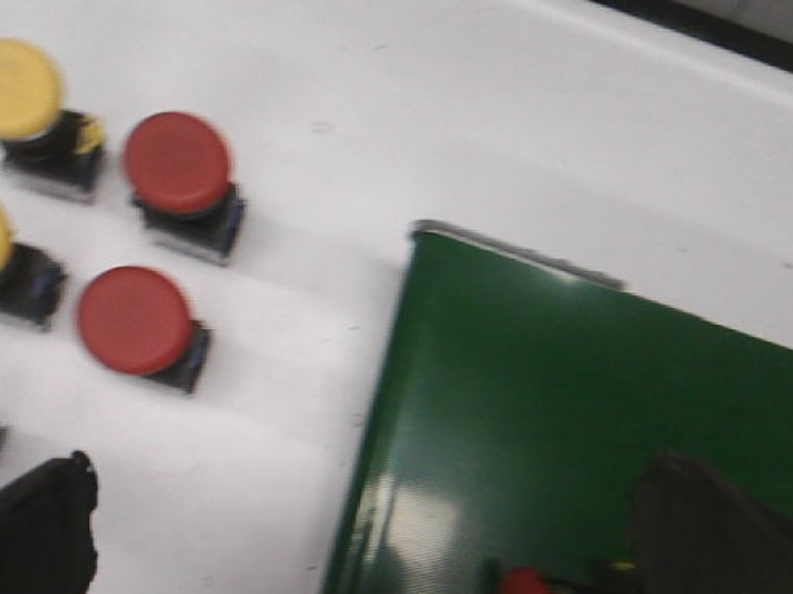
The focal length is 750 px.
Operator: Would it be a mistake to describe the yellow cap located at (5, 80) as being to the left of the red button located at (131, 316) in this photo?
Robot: no
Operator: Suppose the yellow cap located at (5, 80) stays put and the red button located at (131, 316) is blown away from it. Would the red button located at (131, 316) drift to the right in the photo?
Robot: yes
